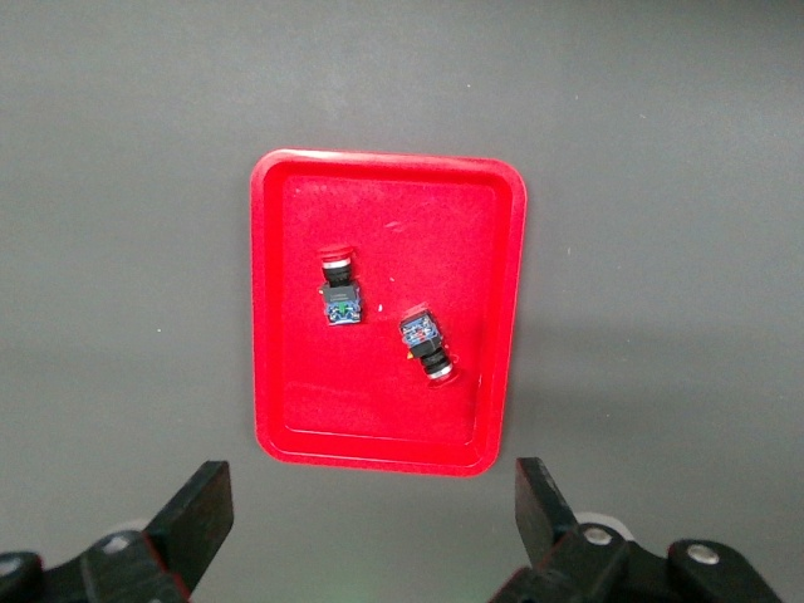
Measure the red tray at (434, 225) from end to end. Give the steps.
True span ≈ 32.8 cm
Endpoints: (374, 467), (390, 155)
Span in pixels = sqrt((390 - 374)^2 + (467 - 155)^2) = 312 px
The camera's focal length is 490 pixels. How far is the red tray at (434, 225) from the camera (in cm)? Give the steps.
Depth = focal length * true span / span in pixels = 490 * 32.8 / 312 = 51.5 cm
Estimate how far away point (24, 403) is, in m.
0.569
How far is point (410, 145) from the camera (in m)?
0.479
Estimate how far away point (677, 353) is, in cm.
51.0
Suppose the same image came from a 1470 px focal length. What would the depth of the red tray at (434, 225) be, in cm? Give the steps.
Depth = focal length * true span / span in pixels = 1470 * 32.8 / 312 = 154.5 cm
